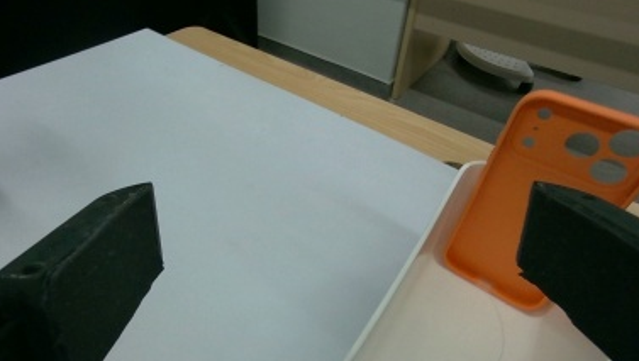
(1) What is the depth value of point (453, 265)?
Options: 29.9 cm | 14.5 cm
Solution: 29.9 cm
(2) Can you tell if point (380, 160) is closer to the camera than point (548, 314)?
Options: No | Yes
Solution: No
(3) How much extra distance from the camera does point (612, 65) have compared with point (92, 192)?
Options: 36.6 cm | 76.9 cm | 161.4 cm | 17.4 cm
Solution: 76.9 cm
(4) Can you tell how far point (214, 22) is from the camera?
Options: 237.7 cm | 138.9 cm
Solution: 138.9 cm
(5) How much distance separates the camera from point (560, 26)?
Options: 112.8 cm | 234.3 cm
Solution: 112.8 cm
